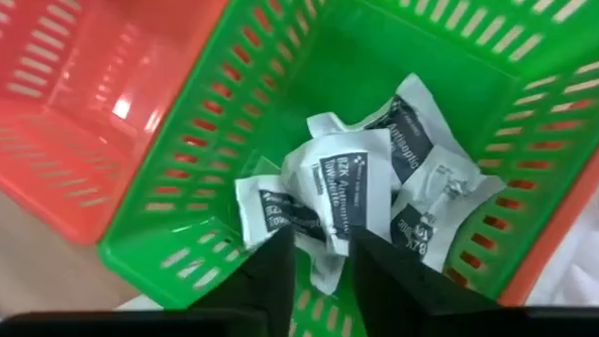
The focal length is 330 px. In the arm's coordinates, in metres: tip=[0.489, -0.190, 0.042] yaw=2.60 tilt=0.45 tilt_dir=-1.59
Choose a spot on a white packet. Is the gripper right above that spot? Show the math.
White packet: pixel (334, 192)
Going straight down, the gripper lands at: (331, 232)
Offset right in the picture ~ 0.002 m
Offset up in the picture ~ 0.015 m
Picture right, in the arm's axes = (cos(yaw), sin(yaw)) = (cos(2.60), sin(2.60)) = (-0.857, 0.516)
Picture up, in the arm's axes = (-sin(yaw), cos(yaw)) = (-0.516, -0.857)
Move = offset right * picture right + offset up * picture up = 0.002 * (-0.857, 0.516) + 0.015 * (-0.516, -0.857) = (-0.009, -0.012) m
Goal = tip + move = (0.489, -0.190) + (-0.009, -0.012) = (0.480, -0.202) m
Length of the move = sqrt((-0.009)**2 + (-0.012)**2) = 0.015 m
Lined up (within 0.02 m)? 0.015 < 0.02, so yes
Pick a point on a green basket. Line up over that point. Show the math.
Green basket: pixel (451, 61)
Going straight down, the gripper lands at: (331, 232)
Offset right in the picture ~ 0.048 m
Offset up in the picture ~ 0.071 m
Picture right, in the arm's axes = (cos(yaw), sin(yaw)) = (cos(2.60), sin(2.60)) = (-0.857, 0.516)
Picture up, in the arm's axes = (-sin(yaw), cos(yaw)) = (-0.516, -0.857)
Move = offset right * picture right + offset up * picture up = 0.048 * (-0.857, 0.516) + 0.071 * (-0.516, -0.857) = (-0.078, -0.036) m
Goal = tip + move = (0.489, -0.190) + (-0.078, -0.036) = (0.411, -0.226) m
Length of the move = sqrt((-0.078)**2 + (-0.036)**2) = 0.086 m
Lined up to begin with (within 0.02 m)? 0.086 >= 0.02, so no
